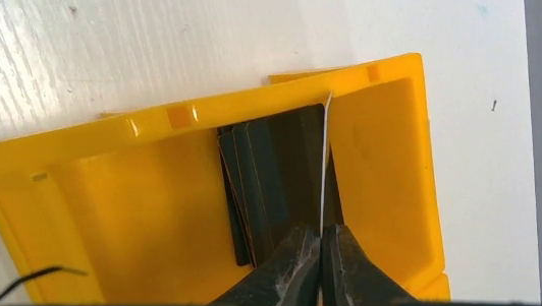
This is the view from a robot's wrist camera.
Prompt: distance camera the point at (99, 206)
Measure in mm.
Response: The depth is 205 millimeters.

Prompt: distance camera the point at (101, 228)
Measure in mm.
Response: The depth is 206 millimeters.

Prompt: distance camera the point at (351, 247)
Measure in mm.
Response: The depth is 111 millimeters.

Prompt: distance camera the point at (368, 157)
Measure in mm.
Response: The depth is 240 millimeters.

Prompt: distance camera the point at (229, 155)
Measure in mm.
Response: The depth is 233 millimeters.

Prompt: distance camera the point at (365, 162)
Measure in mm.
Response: The depth is 243 millimeters.

